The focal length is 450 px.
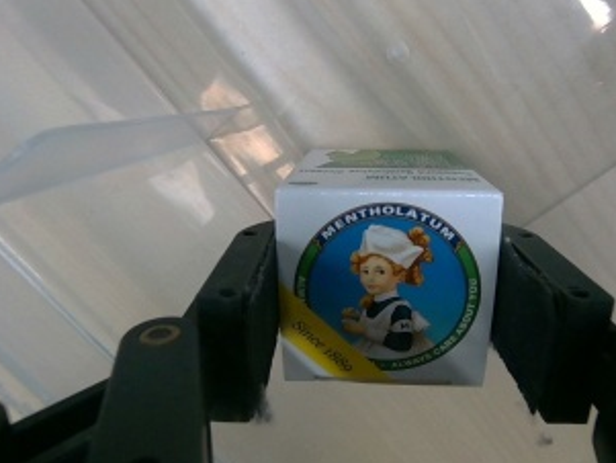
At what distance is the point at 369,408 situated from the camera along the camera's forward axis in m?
0.181

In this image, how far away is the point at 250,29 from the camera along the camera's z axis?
14.4cm

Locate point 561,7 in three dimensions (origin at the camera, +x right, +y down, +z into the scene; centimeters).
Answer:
(7.7, -6.8, 12.8)

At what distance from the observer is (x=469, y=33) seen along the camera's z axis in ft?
0.439

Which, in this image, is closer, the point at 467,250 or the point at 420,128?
the point at 467,250

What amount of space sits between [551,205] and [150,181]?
0.141 m

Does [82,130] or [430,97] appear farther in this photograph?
[82,130]

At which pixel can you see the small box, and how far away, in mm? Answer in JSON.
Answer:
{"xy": [387, 281], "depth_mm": 85}

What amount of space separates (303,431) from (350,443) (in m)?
0.021

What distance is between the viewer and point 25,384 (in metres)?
0.203

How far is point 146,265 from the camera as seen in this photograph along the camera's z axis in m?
0.176

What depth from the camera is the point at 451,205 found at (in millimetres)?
81

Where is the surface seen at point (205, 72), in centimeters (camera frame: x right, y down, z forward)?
(-3.4, -5.3, 15.0)

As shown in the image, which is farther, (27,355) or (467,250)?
(27,355)

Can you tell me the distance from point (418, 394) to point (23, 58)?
188 mm

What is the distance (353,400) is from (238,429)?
0.171 ft

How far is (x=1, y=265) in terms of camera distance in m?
0.186

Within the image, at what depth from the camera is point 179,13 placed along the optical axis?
14.6 centimetres
